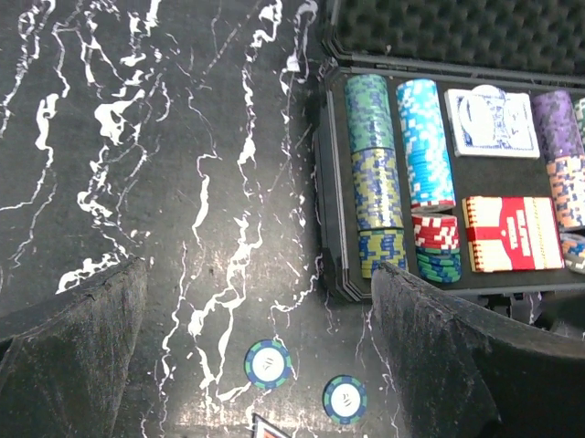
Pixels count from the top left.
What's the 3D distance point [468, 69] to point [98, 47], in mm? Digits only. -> 353
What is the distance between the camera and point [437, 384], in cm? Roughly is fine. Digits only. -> 10
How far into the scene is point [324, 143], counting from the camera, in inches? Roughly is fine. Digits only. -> 14
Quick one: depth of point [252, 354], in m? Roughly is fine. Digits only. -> 0.33
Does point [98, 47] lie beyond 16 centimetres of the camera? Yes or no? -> yes
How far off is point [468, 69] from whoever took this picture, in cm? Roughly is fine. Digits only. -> 40
